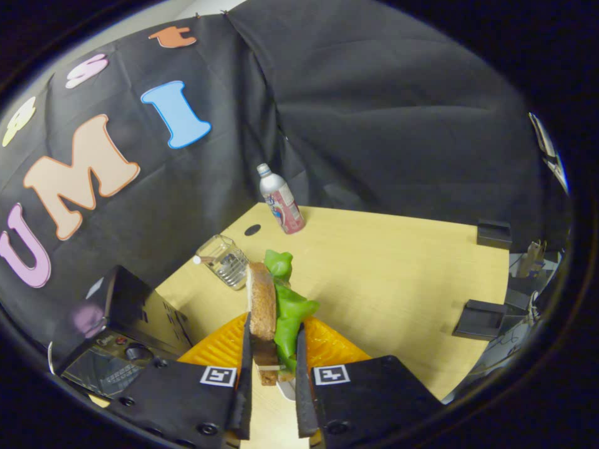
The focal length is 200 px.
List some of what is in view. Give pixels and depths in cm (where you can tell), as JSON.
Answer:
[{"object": "wooden table", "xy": [402, 293], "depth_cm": 26.2}, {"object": "clear glass", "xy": [224, 260]}, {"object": "sandwich", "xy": [271, 308], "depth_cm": 11.0}, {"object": "black toaster oven", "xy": [121, 337], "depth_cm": 11.9}, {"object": "plastic bottle", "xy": [282, 199], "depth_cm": 46.2}, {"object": "orange plate", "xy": [331, 346], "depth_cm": 8.9}]

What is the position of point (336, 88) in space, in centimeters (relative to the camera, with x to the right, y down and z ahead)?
(15.5, -57.1, 58.0)

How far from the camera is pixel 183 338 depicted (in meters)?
0.253

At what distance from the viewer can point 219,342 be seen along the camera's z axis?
0.086m

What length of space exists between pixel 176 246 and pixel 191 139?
43.6 centimetres

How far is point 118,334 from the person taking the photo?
0.383ft

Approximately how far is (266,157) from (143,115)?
549mm

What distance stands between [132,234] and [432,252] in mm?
774

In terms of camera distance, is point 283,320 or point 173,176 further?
point 173,176

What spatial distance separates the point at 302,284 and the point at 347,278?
0.082 meters

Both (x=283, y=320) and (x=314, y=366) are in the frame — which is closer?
(x=314, y=366)

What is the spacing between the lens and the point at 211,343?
0.083 metres

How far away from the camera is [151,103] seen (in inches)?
16.80

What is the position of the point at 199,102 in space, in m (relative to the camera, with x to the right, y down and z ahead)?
(-0.347, -0.526, 0.556)

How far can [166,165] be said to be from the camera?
0.537 meters

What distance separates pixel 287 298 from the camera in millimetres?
120

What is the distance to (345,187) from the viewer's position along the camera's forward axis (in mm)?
927

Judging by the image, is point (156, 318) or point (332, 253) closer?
point (156, 318)
